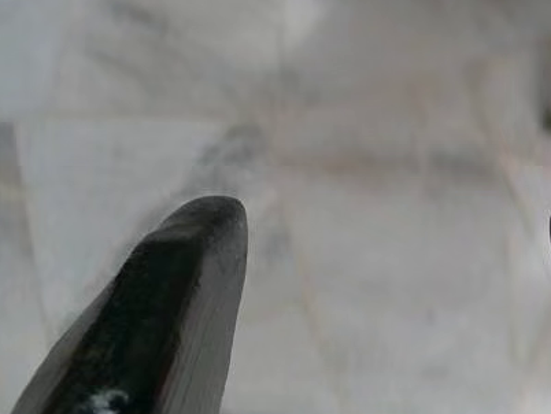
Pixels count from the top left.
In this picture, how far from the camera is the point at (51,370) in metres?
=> 0.060m.
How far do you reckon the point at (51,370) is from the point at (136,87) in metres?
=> 0.804m.
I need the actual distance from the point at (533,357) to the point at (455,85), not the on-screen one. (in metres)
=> 0.399m.
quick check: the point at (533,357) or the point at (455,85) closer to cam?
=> The point at (533,357).
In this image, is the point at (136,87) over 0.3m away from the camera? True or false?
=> True.
